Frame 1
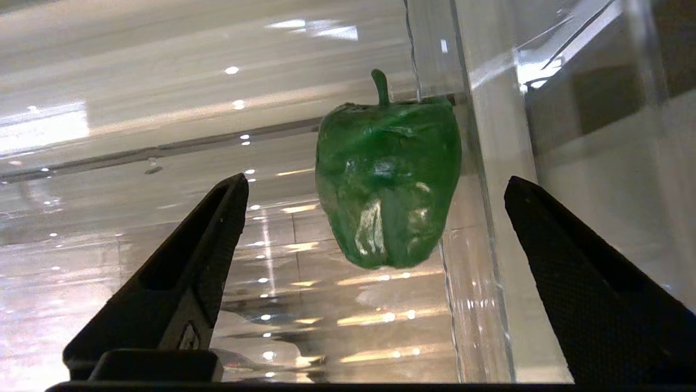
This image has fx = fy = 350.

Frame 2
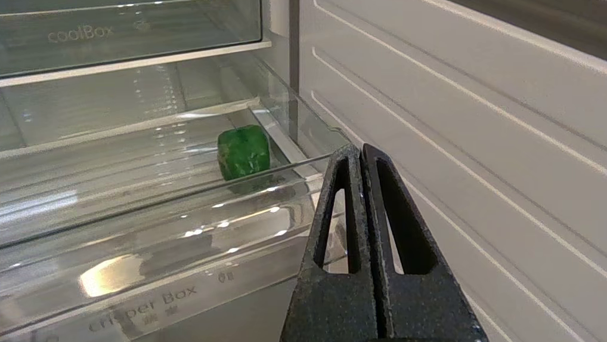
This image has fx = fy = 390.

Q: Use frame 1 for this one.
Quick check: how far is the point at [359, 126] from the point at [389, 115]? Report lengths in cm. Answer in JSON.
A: {"estimate_cm": 1.4}
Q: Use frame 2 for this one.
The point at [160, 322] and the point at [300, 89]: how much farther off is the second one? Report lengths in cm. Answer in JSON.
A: {"estimate_cm": 11.7}
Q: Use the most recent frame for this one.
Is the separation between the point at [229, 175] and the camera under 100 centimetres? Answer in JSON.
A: {"estimate": true}
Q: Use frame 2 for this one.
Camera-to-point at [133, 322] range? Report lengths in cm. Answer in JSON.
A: {"estimate_cm": 37.3}
